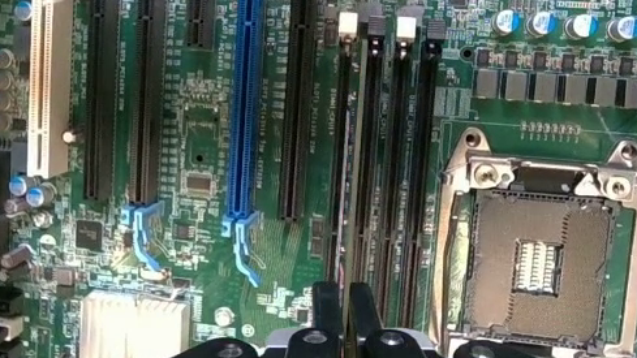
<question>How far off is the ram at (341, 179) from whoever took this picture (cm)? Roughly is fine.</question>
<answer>20 cm</answer>
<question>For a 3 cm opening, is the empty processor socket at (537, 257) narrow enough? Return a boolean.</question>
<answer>false</answer>
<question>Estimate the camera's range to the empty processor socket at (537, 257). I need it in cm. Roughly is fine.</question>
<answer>20 cm</answer>
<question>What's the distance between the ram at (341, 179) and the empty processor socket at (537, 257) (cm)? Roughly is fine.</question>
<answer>8 cm</answer>
